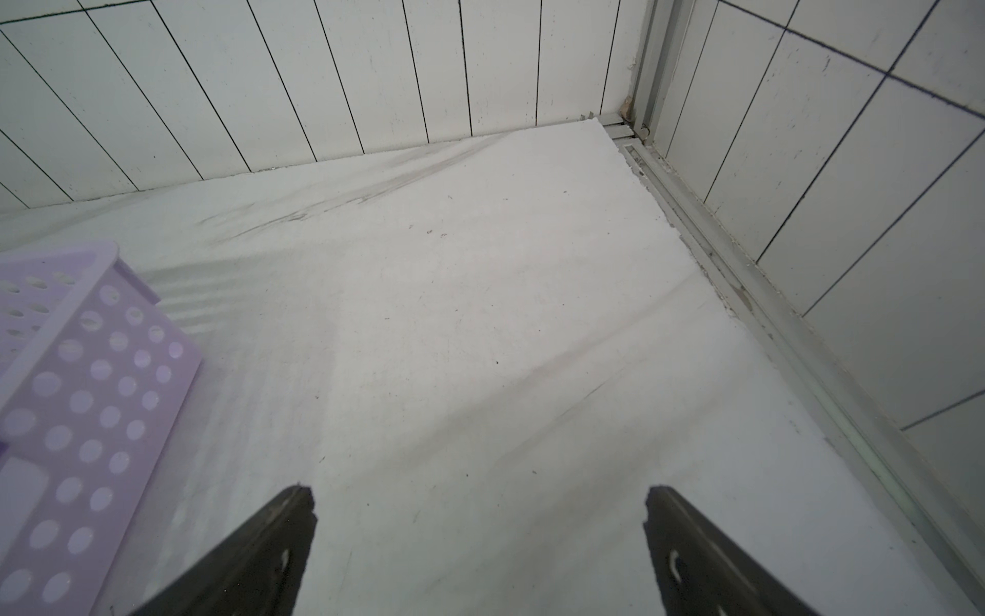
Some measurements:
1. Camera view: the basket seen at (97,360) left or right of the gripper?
left
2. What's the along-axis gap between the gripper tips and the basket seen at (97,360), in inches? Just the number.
2.6
